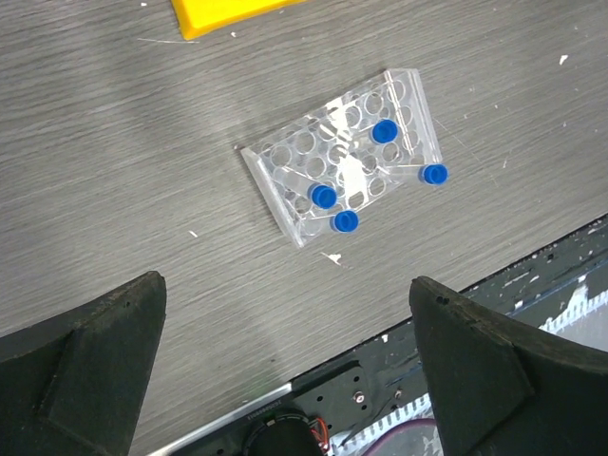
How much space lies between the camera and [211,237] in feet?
0.993

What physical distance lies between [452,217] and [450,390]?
0.301 meters

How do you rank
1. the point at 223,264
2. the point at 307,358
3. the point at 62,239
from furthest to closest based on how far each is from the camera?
the point at 307,358 > the point at 223,264 > the point at 62,239

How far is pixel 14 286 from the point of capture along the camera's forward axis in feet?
0.853

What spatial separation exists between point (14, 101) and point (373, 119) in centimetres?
22.7

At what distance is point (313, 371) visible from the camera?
383mm

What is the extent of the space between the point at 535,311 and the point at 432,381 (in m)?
0.424

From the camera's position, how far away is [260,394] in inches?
14.48

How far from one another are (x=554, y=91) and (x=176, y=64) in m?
0.344

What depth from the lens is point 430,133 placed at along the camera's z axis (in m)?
0.306

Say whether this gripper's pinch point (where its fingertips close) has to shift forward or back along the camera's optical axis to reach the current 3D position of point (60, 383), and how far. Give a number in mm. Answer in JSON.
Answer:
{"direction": "back", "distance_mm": 69}

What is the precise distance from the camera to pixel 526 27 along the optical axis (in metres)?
0.354

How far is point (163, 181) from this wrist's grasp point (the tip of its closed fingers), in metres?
0.164

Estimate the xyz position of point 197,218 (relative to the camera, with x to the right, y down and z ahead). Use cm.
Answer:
(-7.7, -0.7, 29.4)

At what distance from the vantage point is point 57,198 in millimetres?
254

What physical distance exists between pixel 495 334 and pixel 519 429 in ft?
0.062

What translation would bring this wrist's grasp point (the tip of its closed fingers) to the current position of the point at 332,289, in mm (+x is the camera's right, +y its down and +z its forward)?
(31, 35, 212)

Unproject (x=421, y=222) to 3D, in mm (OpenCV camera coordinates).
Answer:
(107, -5, 377)

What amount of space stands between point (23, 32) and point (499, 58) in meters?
0.350

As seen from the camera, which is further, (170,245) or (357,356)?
(357,356)

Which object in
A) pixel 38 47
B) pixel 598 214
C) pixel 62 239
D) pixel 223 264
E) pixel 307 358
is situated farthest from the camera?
pixel 598 214

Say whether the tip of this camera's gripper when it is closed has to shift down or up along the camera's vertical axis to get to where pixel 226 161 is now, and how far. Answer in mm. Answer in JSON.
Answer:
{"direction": "up", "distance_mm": 65}

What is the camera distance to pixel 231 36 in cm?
26.5

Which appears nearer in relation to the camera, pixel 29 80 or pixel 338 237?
pixel 29 80

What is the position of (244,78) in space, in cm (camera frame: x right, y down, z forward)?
(-4.0, -10.1, 27.7)

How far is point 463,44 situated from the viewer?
0.335 m
